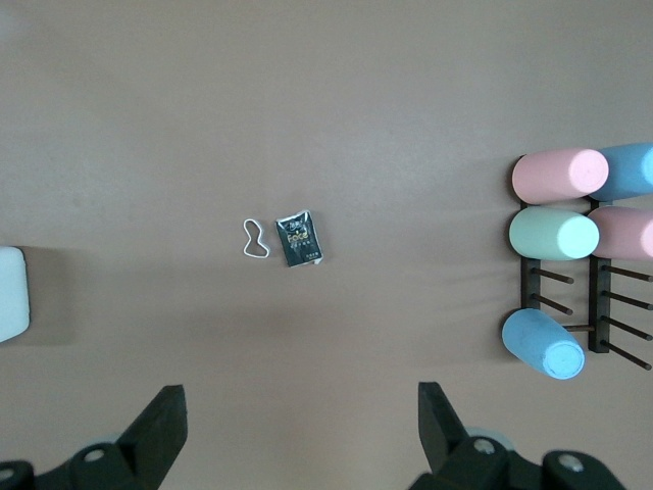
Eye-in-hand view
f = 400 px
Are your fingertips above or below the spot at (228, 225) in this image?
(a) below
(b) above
a
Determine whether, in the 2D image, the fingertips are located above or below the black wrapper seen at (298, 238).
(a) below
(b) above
a
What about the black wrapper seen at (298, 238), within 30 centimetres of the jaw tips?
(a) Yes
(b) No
b
